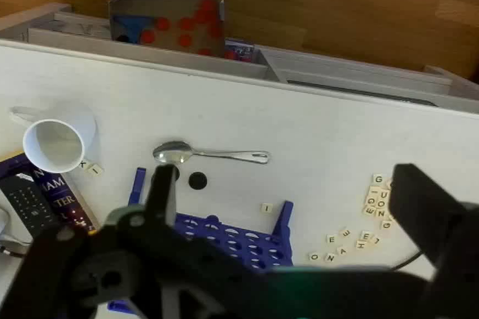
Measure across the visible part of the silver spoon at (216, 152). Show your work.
Real span ≈ 19.1 cm
Edge pixels: (152, 152), (269, 152)
Span in pixels = 269 - 152 = 117 px
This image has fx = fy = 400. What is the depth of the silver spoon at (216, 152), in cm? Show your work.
Distance = focal length * real span / span in pixels = 400 * 19.1 / 117 = 65.3 cm
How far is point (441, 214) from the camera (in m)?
0.127
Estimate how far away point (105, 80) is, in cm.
61.3
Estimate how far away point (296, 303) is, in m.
0.076
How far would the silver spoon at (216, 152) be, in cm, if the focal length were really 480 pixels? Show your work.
Distance = focal length * real span / span in pixels = 480 * 19.1 / 117 = 78.4 cm
